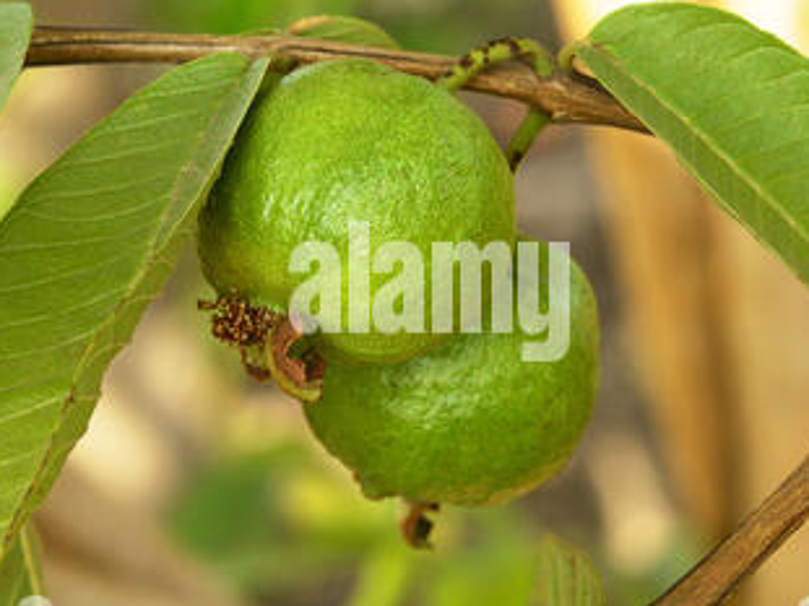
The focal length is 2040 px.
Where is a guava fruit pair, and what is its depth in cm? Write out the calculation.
Pixel: (407, 201)
Edge pixels: (271, 81), (505, 498)
Apparent size = √((505 − 271)² + (498 − 81)²) = 478 px
Actual size ≈ 8.4 cm
Depth = focal length × actual size ÷ apparent size = 2040 × 8.4 ÷ 478 = 35.8 cm
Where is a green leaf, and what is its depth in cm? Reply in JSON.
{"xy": [55, 321], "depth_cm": 33.5}
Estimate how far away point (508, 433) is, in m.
0.381
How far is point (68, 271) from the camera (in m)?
0.338
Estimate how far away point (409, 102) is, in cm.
35.4
